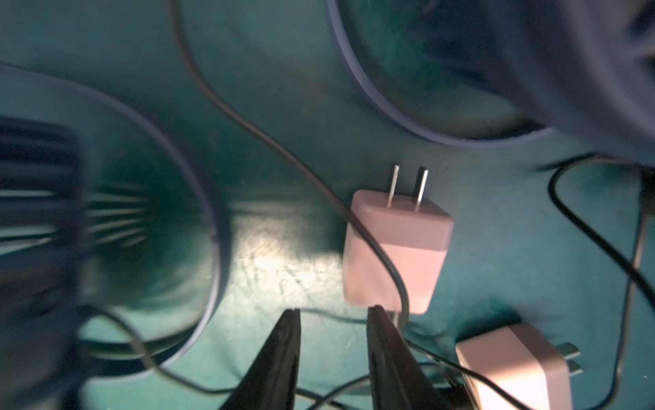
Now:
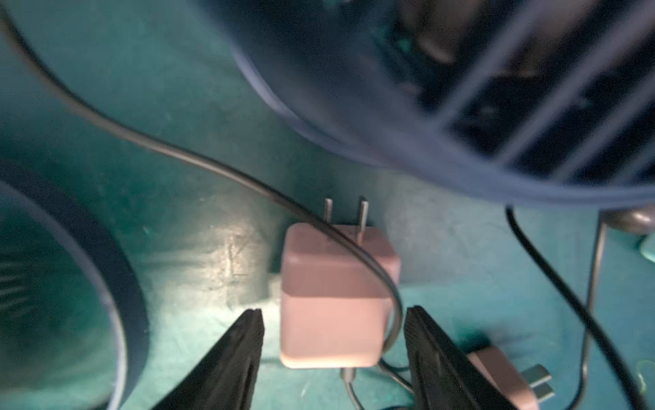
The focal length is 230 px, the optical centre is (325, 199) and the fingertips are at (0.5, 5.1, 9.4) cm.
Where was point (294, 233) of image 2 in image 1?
[361, 195]
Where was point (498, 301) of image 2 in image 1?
[532, 280]
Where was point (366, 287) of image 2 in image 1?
[425, 239]
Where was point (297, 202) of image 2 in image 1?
[368, 168]
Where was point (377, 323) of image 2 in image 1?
[431, 273]
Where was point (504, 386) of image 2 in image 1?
[538, 354]
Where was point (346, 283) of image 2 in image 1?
[407, 233]
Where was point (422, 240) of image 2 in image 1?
[469, 214]
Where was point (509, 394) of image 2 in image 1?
[543, 360]
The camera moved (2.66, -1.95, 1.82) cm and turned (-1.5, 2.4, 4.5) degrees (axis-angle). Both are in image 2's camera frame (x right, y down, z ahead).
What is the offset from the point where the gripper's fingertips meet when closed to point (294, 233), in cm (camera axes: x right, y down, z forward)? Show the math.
In image 1: (361, 195)
Lens distortion: small
Corrected for the turn = (361, 195) rotated by (1.5, -2.4, -4.5) degrees = (351, 187)
Disparity in x = 351 - 294 = 57 px
Pixels from centre = 351 - 325 = 26 px
Depth = (focal length · move right - pixels from centre · move ahead) / disparity = (230 · 2.66 - 26 · 1.82) / 57 = (611.8 - 47.32) / 57 = 564.48 / 57 = 9.9 cm
Right of the camera = (x - centre x) · depth / focal length = (294 - 325) · 9.9 / 230 = -1.3 cm
Down from the camera = (y - centre y) · depth / focal length = (233 - 199) · 9.9 / 230 = 1.5 cm
From the fingertips = (right, down, depth) - fingertips = (-1.3, 1.5, 9.9) - (0.5, 5.1, 9.4) = (-1.8, -3.6, 0.5) cm
Between the fingers? no
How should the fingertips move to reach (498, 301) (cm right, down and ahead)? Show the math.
In image 1: (532, 280)
Lens distortion: small
Corrected for the turn = (532, 280) rotated by (1.5, -2.4, -4.5) degrees = (519, 255)
Disparity in y = 255 - 301 = -46 px
Pixels from centre = 255 - 199 = 56 px
Depth = (focal length · move down - pixels from centre · move ahead) / disparity = (230 · (-1.95) - 56 · 1.82) / (-46) = (-448.5 - 101.92) / (-46) = -550.42 / (-46) = 12.0 cm
Right of the camera ≈ 9.1 cm
Down from the camera ≈ 5.0 cm
From the fingertips = (right, down, depth) - fingertips = (9.1, 5.0, 12.0) - (0.5, 5.1, 9.4) = (8.6, -0.1, 2.6) cm
Between the fingers? no
